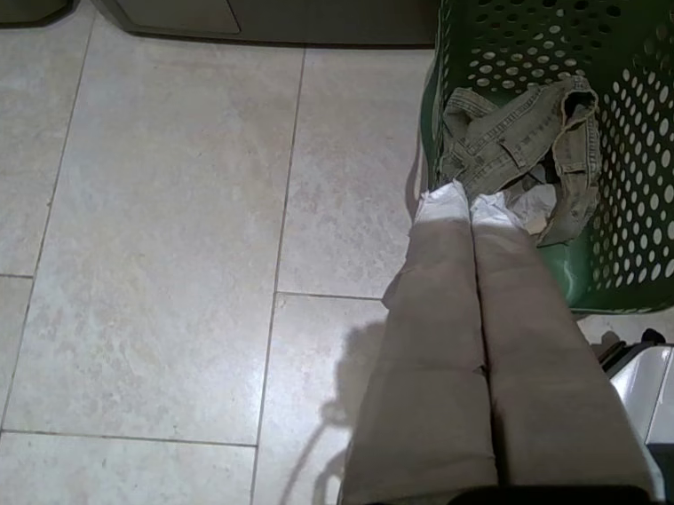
I want to know how far pixel (282, 401) is from pixel (541, 151). In cm, please.

The Euclidean distance from pixel (282, 401) to pixel (541, 151) measures 50.4 cm.

Looking at this photo, what's the depth of pixel (322, 41)? In cm, please.

Relative to the camera, pixel (322, 41) sits at a depth of 93.1 cm.

Depth of pixel (282, 401) from the viewer? In cm, please.

The camera's distance to pixel (282, 401) comes out to 83.8 cm.

Pixel (276, 218) is further than pixel (546, 230) by how much? In cm, please.

Depth-wise, pixel (276, 218) exceeds pixel (546, 230) by 13.2 cm.

Is the distance from the camera to pixel (275, 132) smaller than the distance from the camera to pixel (541, 151)?

No

What's the depth of pixel (464, 63) in this frame? In cm, please.

Looking through the camera, pixel (464, 63) is about 80.8 cm away.

What's the length of the vector from pixel (546, 230) to pixel (464, 63)? In cm, please.

The estimated distance from pixel (464, 63) to pixel (546, 230) is 26.6 cm.

